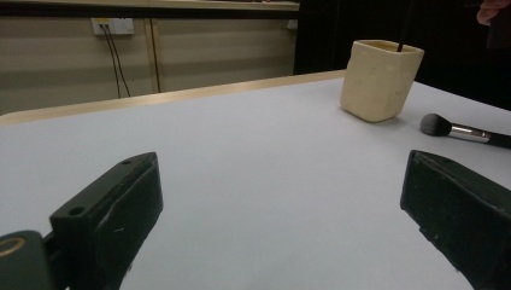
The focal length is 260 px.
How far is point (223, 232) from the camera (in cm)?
21.1
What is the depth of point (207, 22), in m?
1.45
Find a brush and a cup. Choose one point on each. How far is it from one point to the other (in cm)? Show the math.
Brush: pixel (435, 126), depth ≈ 37.5 cm
Cup: pixel (382, 69), depth ≈ 36.0 cm
Offset in the image plane ≈ 11.5 cm
Depth offset = 37.5 − 36.0 = 1.5 cm
Straight-line distance = √(offset in the image plane² + depth offset²) = √(11.5² + 1.5²) = 11.6 cm
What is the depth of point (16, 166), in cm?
26.0
